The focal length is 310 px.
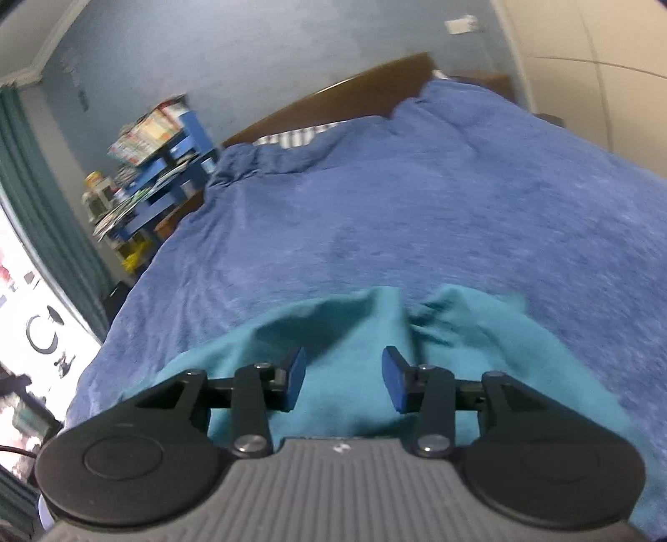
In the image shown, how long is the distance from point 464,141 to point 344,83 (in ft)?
3.73

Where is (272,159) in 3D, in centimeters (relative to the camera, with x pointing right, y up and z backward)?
(-37.8, 67.3, -158.6)

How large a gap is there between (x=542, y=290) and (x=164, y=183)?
1.97 meters

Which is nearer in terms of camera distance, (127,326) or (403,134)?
(127,326)

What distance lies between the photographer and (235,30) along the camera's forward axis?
1.47 m

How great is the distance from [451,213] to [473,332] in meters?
0.34

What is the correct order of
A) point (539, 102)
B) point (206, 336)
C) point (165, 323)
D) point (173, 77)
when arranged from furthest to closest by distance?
1. point (173, 77)
2. point (539, 102)
3. point (165, 323)
4. point (206, 336)

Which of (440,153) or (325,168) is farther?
(325,168)

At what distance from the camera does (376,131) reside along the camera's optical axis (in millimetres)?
1379

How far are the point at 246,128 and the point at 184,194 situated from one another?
24.91 inches

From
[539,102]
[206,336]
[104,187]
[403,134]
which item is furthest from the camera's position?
[104,187]

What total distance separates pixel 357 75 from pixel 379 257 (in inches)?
61.89

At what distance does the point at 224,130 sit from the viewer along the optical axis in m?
1.95

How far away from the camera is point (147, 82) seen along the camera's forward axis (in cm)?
171.9

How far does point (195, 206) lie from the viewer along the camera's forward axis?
1.58m

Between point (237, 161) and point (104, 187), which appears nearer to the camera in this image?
point (237, 161)

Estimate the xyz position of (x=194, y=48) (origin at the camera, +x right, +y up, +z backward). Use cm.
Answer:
(-103.4, 165.8, -155.5)

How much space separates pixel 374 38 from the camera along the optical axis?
1.45 meters

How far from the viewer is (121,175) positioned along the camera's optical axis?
201.5 centimetres

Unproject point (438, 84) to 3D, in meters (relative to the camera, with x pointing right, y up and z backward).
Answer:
(0.446, 0.904, -1.164)

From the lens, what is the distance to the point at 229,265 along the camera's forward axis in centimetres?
92.0

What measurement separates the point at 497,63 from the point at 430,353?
1978 millimetres

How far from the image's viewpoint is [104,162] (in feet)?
7.22
